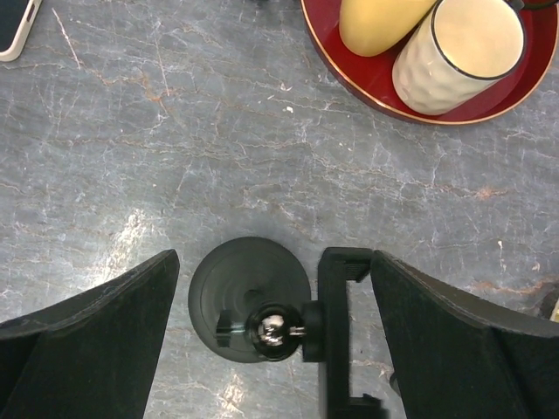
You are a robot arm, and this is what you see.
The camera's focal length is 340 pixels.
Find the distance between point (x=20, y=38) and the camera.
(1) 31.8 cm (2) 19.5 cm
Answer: (1)
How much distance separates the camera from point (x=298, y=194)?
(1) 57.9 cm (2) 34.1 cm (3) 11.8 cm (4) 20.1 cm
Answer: (2)
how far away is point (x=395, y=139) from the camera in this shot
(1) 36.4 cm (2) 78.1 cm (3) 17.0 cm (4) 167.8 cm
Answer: (1)
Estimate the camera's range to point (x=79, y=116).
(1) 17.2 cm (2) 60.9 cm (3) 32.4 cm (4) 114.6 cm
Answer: (3)
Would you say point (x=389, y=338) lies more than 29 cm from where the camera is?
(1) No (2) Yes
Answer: (1)
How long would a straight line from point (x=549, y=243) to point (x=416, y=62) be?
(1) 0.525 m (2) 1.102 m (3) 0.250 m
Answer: (3)
